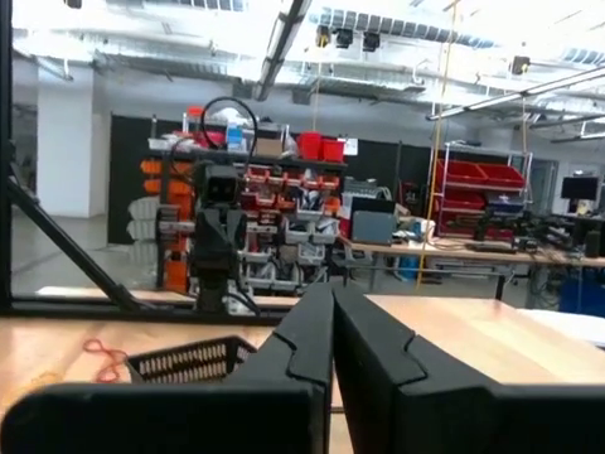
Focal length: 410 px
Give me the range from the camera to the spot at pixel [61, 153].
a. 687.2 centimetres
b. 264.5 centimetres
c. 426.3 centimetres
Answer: c
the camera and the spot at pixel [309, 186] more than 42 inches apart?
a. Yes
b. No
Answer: a
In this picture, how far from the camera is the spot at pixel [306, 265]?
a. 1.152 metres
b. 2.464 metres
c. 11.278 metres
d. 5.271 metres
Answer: b
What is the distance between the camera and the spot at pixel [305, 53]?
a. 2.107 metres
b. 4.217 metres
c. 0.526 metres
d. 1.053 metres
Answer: b
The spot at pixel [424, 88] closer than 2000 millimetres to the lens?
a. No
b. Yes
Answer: a
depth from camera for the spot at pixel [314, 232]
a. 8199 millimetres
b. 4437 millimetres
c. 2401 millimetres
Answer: c
